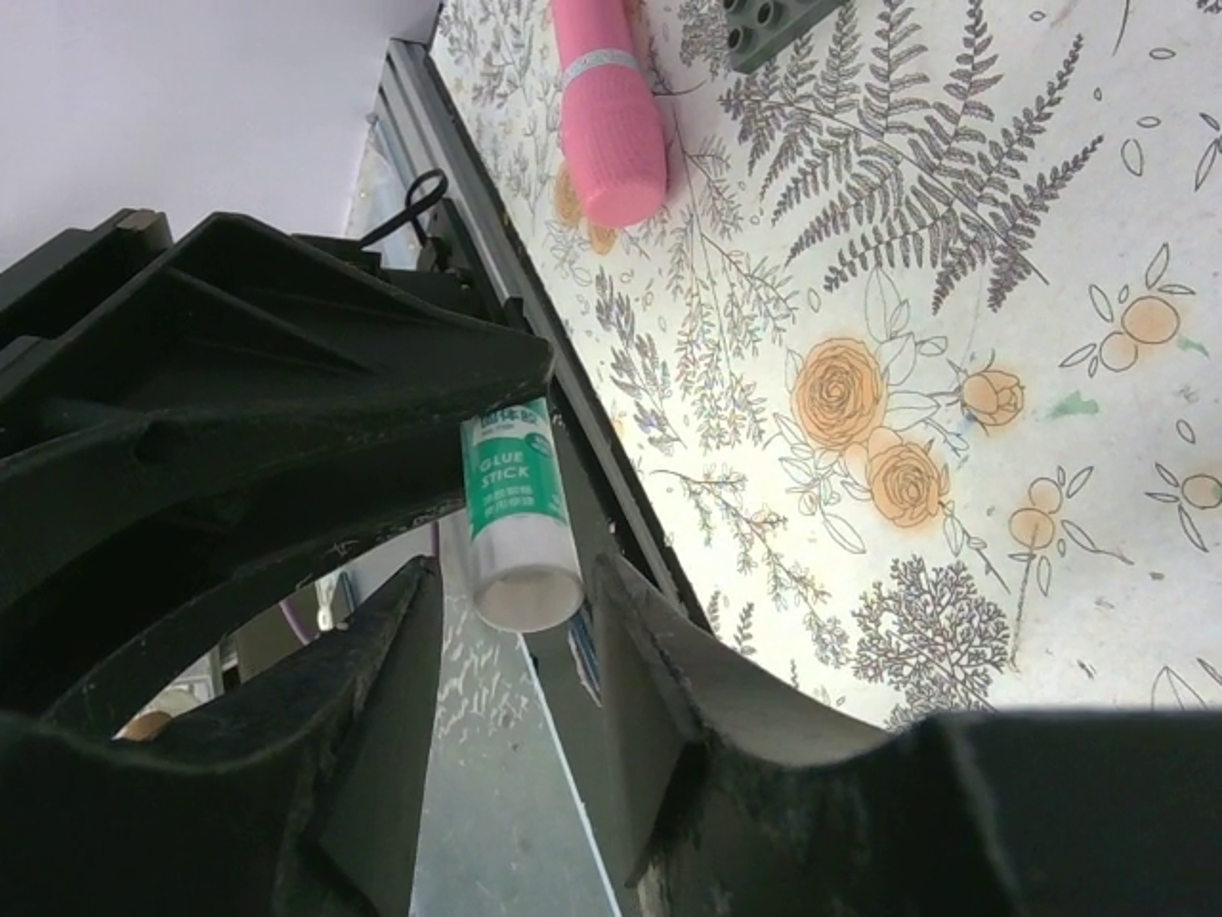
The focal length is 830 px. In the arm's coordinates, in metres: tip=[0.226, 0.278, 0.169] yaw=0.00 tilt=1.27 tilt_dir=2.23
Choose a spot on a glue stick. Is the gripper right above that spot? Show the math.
Glue stick: at (522, 543)
Going straight down, the gripper lands at: (517, 569)
Error right in the image: about 0.005 m
Error up in the image: about 0.005 m
Image right, in the arm's axes = (cos(yaw), sin(yaw)) = (cos(0.00), sin(0.00)) = (1.000, 0.000)
Image up, in the arm's axes = (-sin(yaw), cos(yaw)) = (0.000, 1.000)
Move = error right * image right + error up * image up = 0.005 * (1.000, 0.000) + 0.005 * (0.000, 1.000) = (0.005, 0.005) m
New position = tip + move = (0.226, 0.278) + (0.005, 0.005) = (0.231, 0.283) m
Distance to move = sqrt(0.005^2 + 0.005^2) = 0.007 m
Lined up (within 0.02 m)? 0.007 < 0.02, so yes
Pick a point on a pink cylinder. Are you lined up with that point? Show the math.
Pink cylinder: at (611, 134)
Going straight down, the gripper lands at: (517, 569)
Error right in the image: about -0.162 m, after correcting for the viewing angle (in raw pixels, the point is right of the landing spot)
Error up in the image: about 0.154 m
Image right, in the arm's axes = (cos(yaw), sin(yaw)) = (cos(0.00), sin(0.00)) = (1.000, 0.000)
Image up, in the arm's axes = (-sin(yaw), cos(yaw)) = (0.000, 1.000)
Move = error right * image right + error up * image up = -0.162 * (1.000, 0.000) + 0.154 * (0.000, 1.000) = (-0.162, 0.154) m
New position = tip + move = (0.226, 0.278) + (-0.162, 0.154) = (0.064, 0.432) m
Distance to move = sqrt((-0.162)^2 + 0.154^2) = 0.224 m
Lined up (within 0.02 m)? 0.224 >= 0.02, so no
